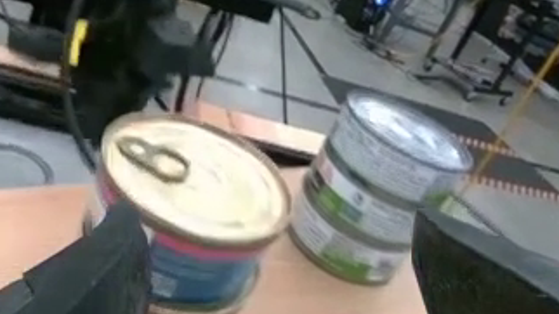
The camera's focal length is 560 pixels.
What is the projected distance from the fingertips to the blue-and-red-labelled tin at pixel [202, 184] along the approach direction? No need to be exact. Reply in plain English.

It's 0.11 metres.

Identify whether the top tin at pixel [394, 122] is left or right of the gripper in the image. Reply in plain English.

Confirmed: right.

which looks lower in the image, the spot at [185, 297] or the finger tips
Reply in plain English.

In the image, the spot at [185, 297] appears lower than the finger tips.

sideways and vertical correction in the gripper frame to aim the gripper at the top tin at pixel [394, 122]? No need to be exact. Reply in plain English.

The gripper should go 0.09 metres right and 0.06 metres down.

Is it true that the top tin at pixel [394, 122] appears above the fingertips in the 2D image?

Yes.

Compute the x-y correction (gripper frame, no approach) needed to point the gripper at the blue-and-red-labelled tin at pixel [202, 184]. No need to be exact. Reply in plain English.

It's 0.03 metres left and 0.05 metres down.

